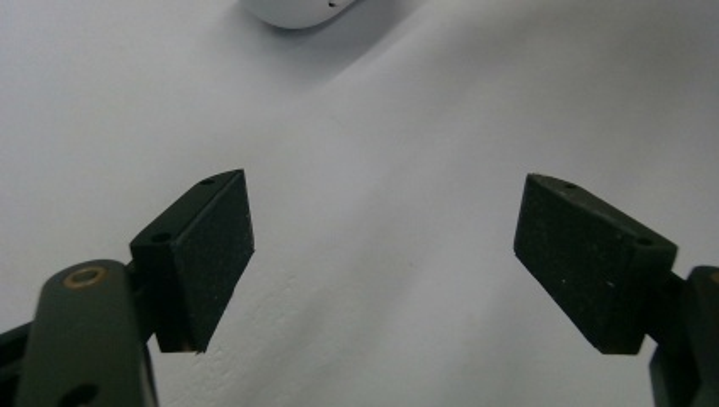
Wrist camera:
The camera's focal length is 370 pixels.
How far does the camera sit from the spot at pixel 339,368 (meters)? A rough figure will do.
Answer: Approximately 0.15 m.
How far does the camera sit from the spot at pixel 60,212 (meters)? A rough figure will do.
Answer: Approximately 0.17 m.
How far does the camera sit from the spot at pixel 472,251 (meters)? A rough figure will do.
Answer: Approximately 0.18 m.
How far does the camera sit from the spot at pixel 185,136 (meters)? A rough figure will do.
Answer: Approximately 0.20 m.
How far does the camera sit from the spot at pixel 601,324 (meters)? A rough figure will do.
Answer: Approximately 0.08 m.
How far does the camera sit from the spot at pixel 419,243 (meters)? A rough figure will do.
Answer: Approximately 0.18 m.
